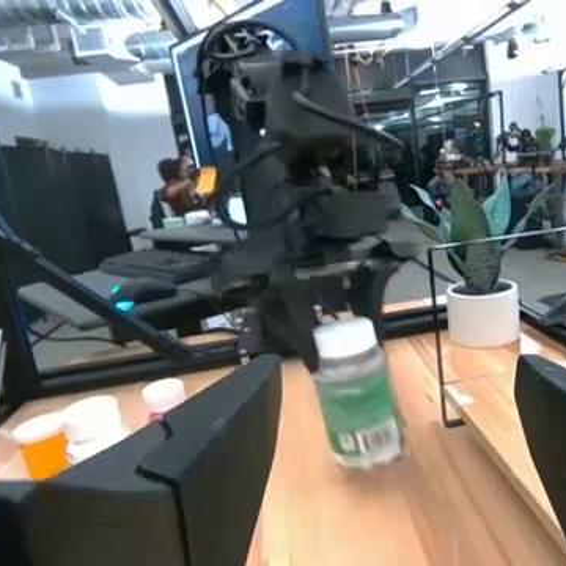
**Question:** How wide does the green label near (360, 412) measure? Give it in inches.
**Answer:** 2.2 inches

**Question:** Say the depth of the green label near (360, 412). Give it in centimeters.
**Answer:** 39.9 centimeters

